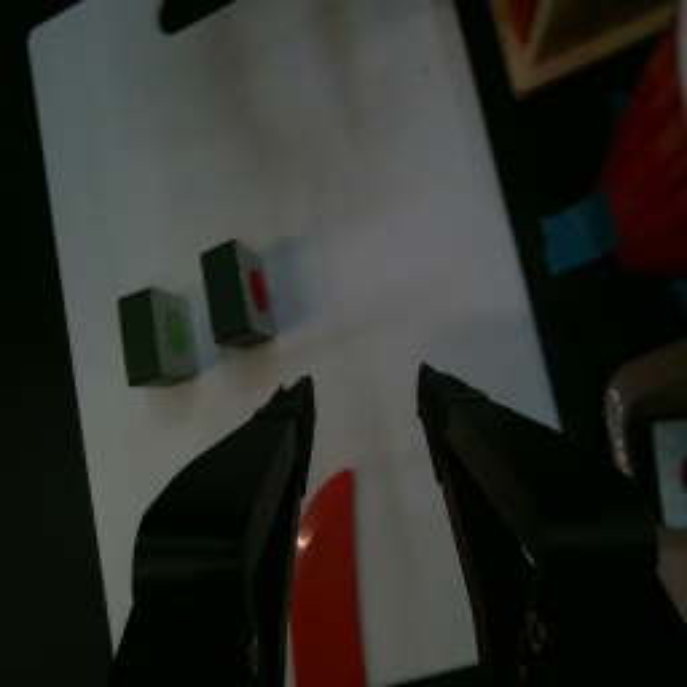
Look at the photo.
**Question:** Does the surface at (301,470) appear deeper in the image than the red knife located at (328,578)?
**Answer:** nope

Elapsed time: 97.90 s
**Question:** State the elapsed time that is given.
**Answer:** The elapsed time is 97.90 s.

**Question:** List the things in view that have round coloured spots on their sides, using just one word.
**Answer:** Blocks

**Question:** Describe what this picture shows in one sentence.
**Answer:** A dark two-fingered gripper is held over a white board with two small dark green and white blocks and a red blade-shaped object on it.

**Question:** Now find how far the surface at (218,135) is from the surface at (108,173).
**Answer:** Going straight from the surface at (108,173) to the surface at (218,135) covers 79 millimeters.

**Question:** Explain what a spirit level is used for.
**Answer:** A spirit level is used to check whether a surface is perfectly horizontal or vertical.

